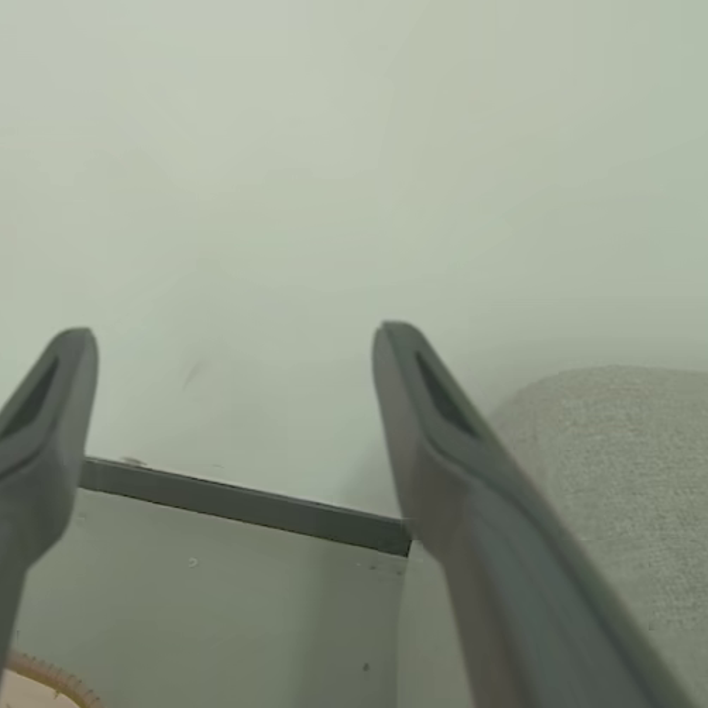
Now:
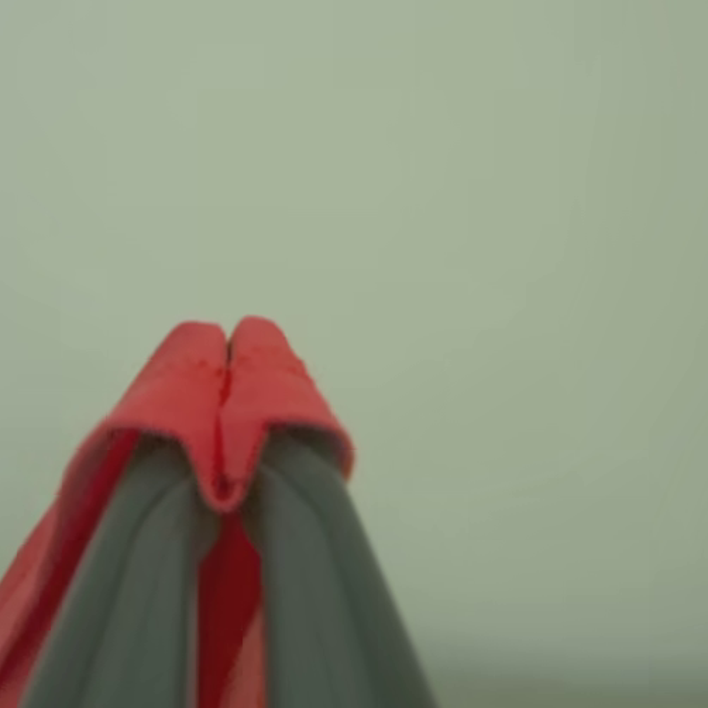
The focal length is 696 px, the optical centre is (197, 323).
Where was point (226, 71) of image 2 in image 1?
out of view
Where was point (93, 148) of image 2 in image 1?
out of view
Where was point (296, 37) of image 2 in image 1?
out of view
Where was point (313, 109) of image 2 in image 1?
out of view
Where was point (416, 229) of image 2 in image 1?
out of view
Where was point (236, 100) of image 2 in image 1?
out of view
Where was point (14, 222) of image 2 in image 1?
out of view
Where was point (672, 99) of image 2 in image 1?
out of view
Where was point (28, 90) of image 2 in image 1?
out of view
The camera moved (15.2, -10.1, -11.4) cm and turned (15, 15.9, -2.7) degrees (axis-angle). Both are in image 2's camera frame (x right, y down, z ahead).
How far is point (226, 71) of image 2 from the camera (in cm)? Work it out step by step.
Same point in image 1: out of view, so can't triangulate
Estimated depth ≈ 50.9 cm
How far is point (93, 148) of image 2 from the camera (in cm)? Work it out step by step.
Same point in image 1: out of view, so can't triangulate
Estimated depth ≈ 53.3 cm
